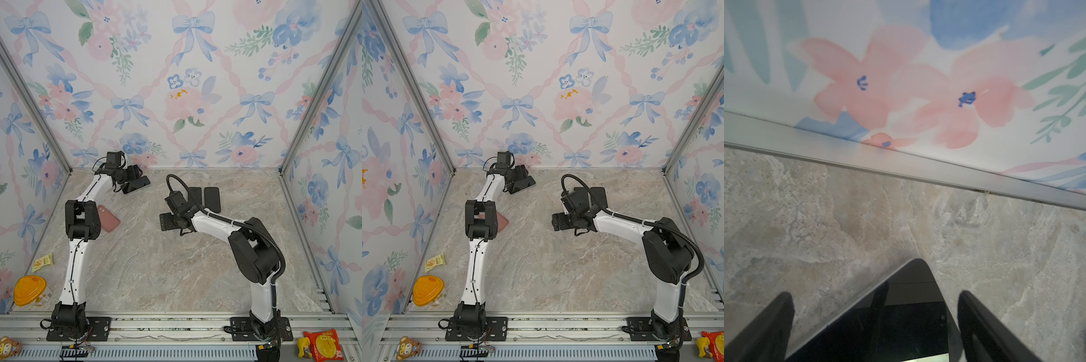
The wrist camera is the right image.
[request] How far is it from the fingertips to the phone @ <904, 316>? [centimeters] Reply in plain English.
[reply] About 4 centimeters from the phone @ <904, 316>.
